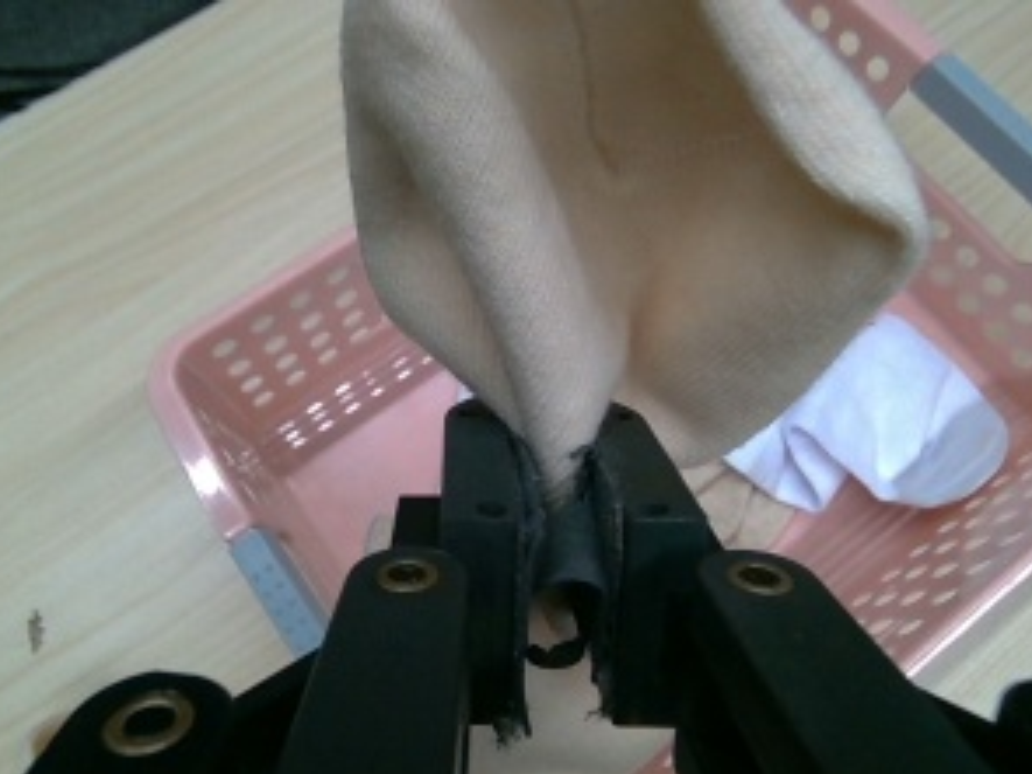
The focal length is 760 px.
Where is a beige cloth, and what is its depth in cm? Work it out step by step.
Position in the image: (606, 194)
Endpoints: (362, 246), (925, 246)
Apparent size = 925 - 362 = 563 px
Real size ≈ 6.6 cm
Depth = focal length * real size / apparent size = 760 * 6.6 / 563 = 8.9 cm
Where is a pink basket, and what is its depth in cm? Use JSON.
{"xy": [309, 372], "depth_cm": 30.3}
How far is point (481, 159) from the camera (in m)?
0.086
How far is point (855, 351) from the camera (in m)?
0.309
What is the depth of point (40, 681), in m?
0.290
